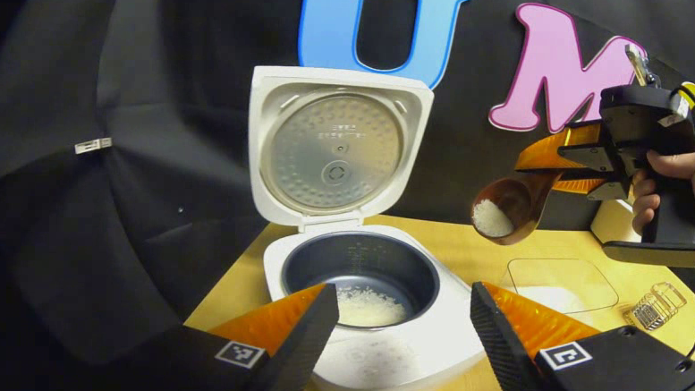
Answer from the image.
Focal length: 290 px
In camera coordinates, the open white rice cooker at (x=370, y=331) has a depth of 22.5 centimeters.
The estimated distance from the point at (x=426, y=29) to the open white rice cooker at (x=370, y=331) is 51.5 centimeters.
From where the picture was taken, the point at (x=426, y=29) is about 41.2 centimeters away.
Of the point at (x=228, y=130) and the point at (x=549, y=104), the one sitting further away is the point at (x=228, y=130).
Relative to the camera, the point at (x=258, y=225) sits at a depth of 79.3 centimeters.
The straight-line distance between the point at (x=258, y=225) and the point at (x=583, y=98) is 89.0 centimeters.
